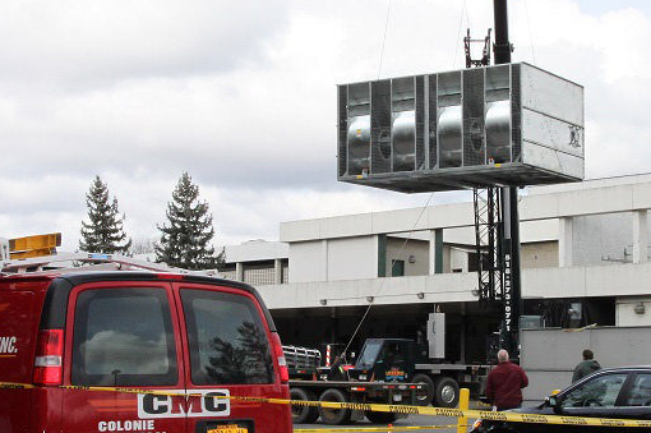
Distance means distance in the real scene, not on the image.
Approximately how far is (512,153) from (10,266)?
24.4 meters

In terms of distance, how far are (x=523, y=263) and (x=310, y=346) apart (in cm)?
1397

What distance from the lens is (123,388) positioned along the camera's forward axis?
25.3 feet

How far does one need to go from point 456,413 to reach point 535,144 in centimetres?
1519

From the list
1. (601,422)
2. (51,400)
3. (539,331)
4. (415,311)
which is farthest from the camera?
(415,311)

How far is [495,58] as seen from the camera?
3396 centimetres

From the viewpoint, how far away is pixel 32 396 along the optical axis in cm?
746

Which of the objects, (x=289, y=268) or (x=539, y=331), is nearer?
(x=539, y=331)

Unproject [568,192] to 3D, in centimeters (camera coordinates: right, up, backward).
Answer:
(1014, 102, -5196)

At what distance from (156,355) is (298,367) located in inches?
1048

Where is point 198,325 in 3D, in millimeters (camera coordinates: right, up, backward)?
(-852, -727, -8247)

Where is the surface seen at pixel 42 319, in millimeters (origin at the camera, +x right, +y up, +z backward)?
(-1764, -646, -7632)

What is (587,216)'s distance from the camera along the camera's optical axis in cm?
5337

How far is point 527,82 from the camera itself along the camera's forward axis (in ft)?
105

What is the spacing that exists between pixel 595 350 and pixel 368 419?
600cm

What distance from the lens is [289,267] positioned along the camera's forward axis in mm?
65485

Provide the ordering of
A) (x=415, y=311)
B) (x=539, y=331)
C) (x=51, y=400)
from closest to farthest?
(x=51, y=400)
(x=539, y=331)
(x=415, y=311)

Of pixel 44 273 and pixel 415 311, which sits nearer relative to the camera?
pixel 44 273

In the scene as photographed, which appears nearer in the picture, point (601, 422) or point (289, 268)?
point (601, 422)

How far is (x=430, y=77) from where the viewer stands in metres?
33.5

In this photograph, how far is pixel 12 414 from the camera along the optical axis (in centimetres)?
753

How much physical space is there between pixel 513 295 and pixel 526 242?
84.3ft

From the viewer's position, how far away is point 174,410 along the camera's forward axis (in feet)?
26.0
